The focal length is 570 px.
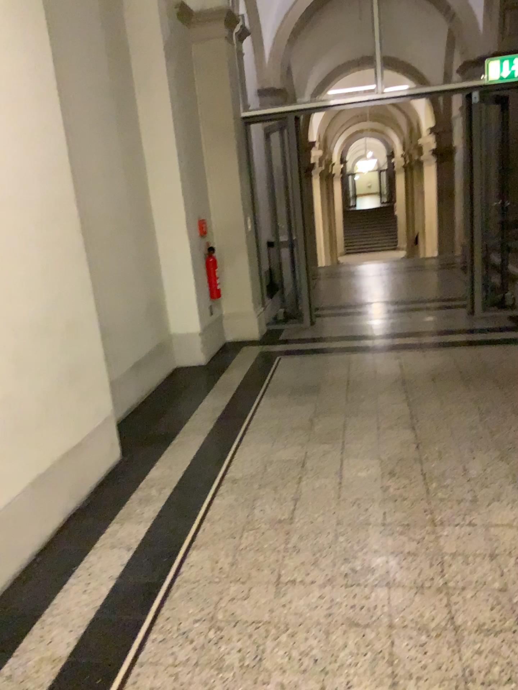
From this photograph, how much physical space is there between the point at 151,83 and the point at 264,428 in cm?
297

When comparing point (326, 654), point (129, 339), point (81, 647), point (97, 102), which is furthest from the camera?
point (129, 339)

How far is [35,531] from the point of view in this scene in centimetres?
249

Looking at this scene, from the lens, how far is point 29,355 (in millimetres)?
2545

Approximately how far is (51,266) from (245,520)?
4.94 ft

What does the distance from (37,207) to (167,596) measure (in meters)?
1.79

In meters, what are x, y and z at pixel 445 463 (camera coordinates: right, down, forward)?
(0.96, 0.65, 2.93)

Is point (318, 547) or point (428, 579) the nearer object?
point (428, 579)

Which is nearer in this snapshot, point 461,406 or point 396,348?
point 461,406

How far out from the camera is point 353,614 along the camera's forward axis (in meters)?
1.95

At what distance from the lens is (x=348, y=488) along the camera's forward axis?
9.13 ft

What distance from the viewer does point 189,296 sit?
4992mm

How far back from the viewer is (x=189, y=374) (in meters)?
4.95

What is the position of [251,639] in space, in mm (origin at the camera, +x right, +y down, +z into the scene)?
(-23, 991, 1885)

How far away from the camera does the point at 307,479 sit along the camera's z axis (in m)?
2.90

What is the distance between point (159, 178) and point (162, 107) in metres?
0.57

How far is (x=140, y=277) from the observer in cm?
467

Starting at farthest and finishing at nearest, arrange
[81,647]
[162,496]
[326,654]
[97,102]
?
[97,102]
[162,496]
[81,647]
[326,654]

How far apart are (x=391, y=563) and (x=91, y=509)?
4.77 ft

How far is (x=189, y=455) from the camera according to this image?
10.8 ft

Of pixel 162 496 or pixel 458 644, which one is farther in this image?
pixel 162 496

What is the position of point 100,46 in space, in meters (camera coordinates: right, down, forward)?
(-1.10, -2.04, 4.01)

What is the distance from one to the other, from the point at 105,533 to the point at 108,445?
0.77m
